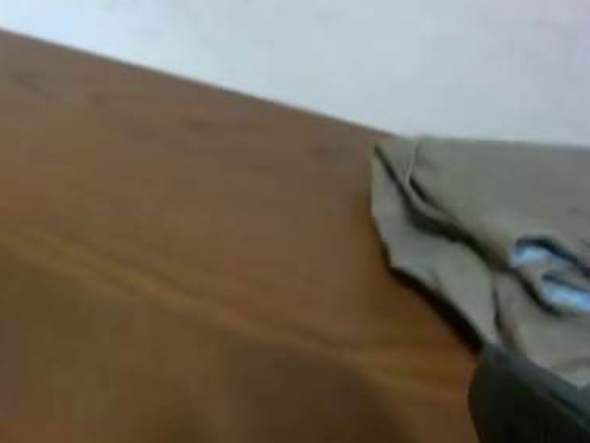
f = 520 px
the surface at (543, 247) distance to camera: 35.8 cm
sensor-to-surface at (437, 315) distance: 38.4 cm
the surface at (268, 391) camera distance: 29.7 cm
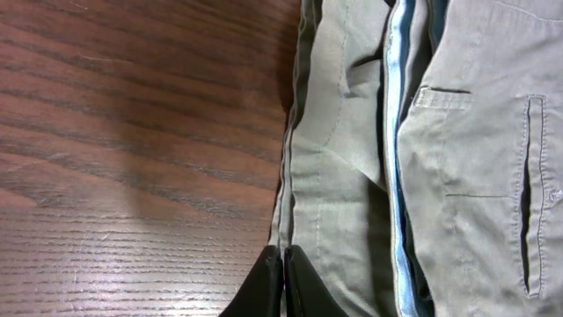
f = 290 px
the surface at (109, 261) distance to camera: 13.7 cm
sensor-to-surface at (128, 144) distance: 13.6 cm
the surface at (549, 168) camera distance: 25.6 cm
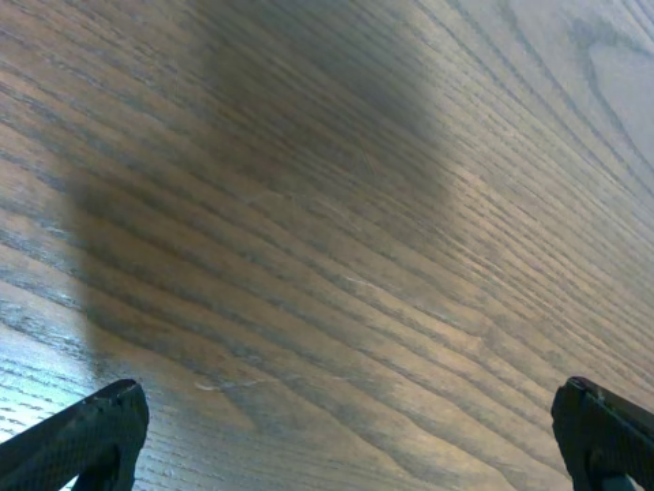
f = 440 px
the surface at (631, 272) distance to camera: 25.6 cm
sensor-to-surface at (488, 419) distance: 21.3 cm
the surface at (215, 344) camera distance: 16.7 cm
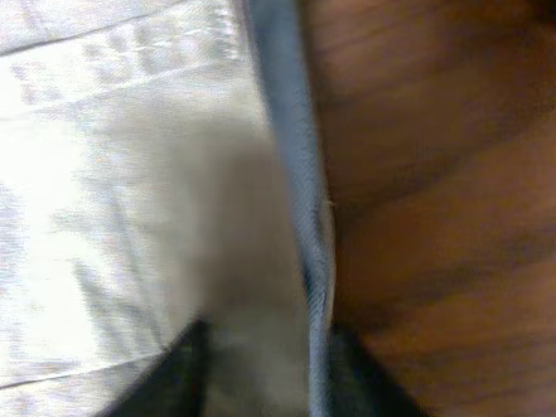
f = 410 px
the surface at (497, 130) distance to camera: 9.2 cm
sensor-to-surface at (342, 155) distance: 9.9 cm
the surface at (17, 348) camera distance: 11.1 cm
